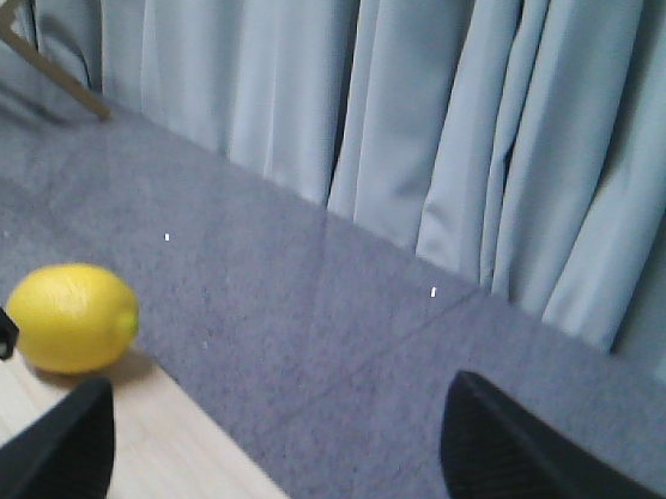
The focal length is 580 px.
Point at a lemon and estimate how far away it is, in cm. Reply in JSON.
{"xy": [73, 311], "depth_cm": 34.3}
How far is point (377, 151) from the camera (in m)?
0.616
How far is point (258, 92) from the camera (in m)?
0.750
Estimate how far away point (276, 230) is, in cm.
64.0
